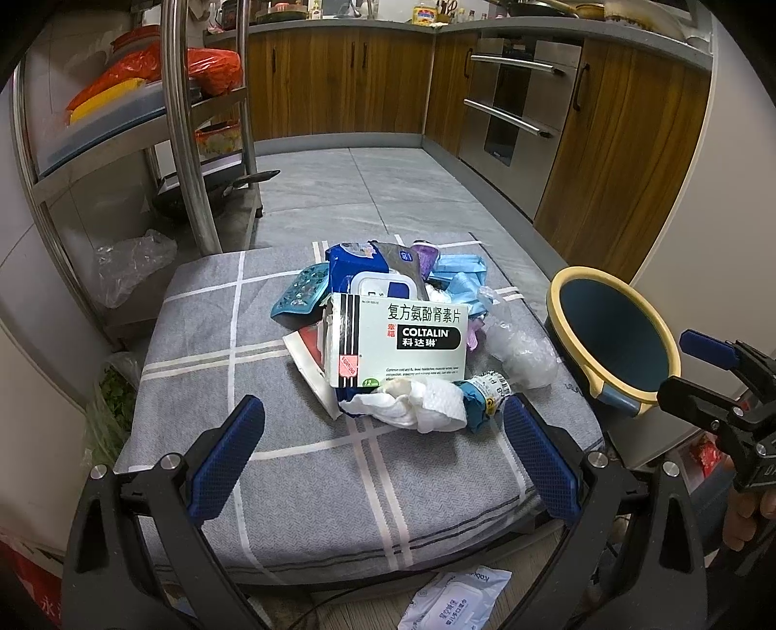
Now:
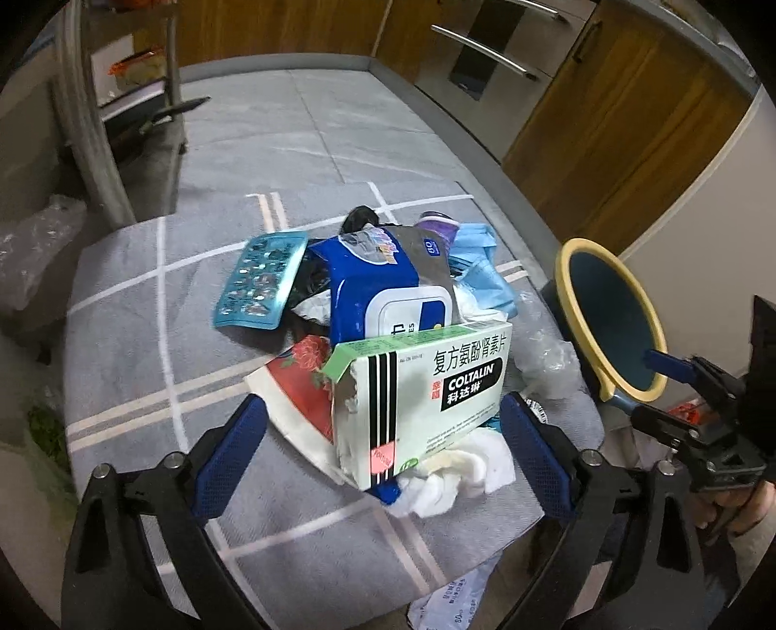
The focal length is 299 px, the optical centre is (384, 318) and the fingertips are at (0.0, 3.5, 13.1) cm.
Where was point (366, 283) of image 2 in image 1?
[351, 267]
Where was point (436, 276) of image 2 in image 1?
[405, 271]
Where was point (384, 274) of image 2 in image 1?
[364, 263]
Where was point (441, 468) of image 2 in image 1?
[394, 389]
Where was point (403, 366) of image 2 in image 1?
[364, 305]
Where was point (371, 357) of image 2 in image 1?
[343, 296]
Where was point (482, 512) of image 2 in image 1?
[452, 472]
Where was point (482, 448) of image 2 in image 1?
[428, 381]
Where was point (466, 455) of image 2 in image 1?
[412, 380]
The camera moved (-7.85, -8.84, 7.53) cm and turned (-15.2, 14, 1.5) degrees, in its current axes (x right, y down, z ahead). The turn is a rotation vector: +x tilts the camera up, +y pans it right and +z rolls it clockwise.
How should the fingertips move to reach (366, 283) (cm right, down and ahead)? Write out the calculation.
Match in image 1: (351, 267)
Lens distortion: small
Without the rotation = (351, 267) rotated by (15.2, -14, -1.5) degrees = (264, 175)
Shift in y = 175 − 283 = -108 px
Pixels from centre = 175 − 318 = -143 px
Depth = (focal length × move down − pixels from centre × move ahead) / shift = (299 × (-8.84) − (-143) × 7.53) / (-108) = (-2643.16 − (-1076.79)) / (-108) = -1566.37 / (-108) = 14.5 cm
Right of the camera = (x − centre x) × depth / focal length = (366 − 384) × 14.5 / 299 = -0.9 cm
Down from the camera = (y − centre y) × depth / focal length = (283 − 318) × 14.5 / 299 = -1.7 cm
From the fingertips = (right, down, depth) − fingertips = (-0.9, -1.7, 14.5) − (0.0, 3.5, 13.1) = (-0.9, -5.2, 1.4) cm
Between the fingers? no
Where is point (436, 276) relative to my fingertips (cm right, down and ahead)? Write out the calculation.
Match in image 1: (405, 271)
Lens distortion: small
Without the rotation = (405, 271) rotated by (15.2, -14, -1.5) degrees = (327, 183)
Shift in x = 327 − 436 = -109 px
Pixels from centre = 327 − 384 = -57 px
Depth = (focal length × move right − pixels from centre × move ahead) / shift = (299 × (-7.85) − (-57) × 7.53) / (-109) = (-2347.15 − (-429.21)) / (-109) = -1917.94 / (-109) = 17.6 cm
Right of the camera = (x − centre x) × depth / focal length = (436 − 384) × 17.6 / 299 = 3.1 cm
Down from the camera = (y − centre y) × depth / focal length = (276 − 318) × 17.6 / 299 = -2.5 cm
From the fingertips = (right, down, depth) − fingertips = (3.1, -2.5, 17.6) − (0.0, 3.5, 13.1) = (3.1, -6.0, 4.5) cm
Between the fingers? no
